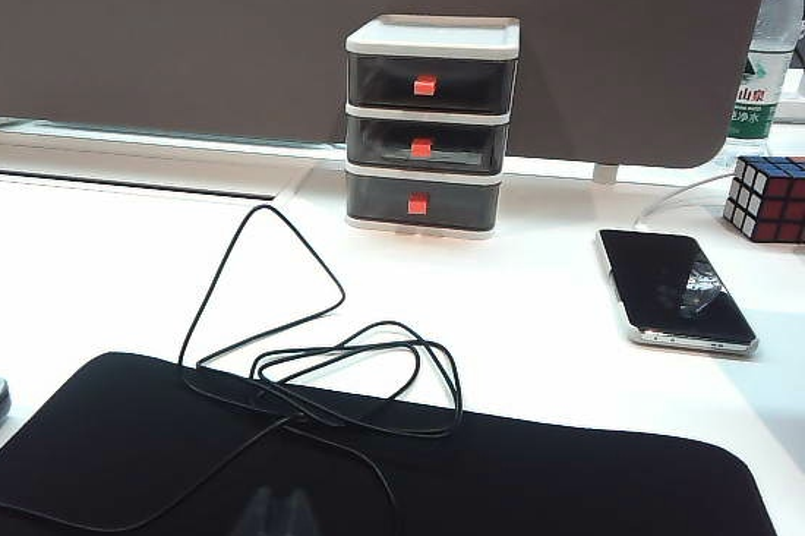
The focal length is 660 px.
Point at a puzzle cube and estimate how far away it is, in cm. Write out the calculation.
Location: (764, 207)
Opposite edges: (764, 157), (764, 240)
Size in pixels = 240 - 157 = 83 px
Real size ~ 7.0 cm
Distance = focal length * real size / size in pixels = 660 * 7.0 / 83 = 55.7 cm
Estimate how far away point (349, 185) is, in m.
0.575
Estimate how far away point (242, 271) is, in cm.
51.1
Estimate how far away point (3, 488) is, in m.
0.302
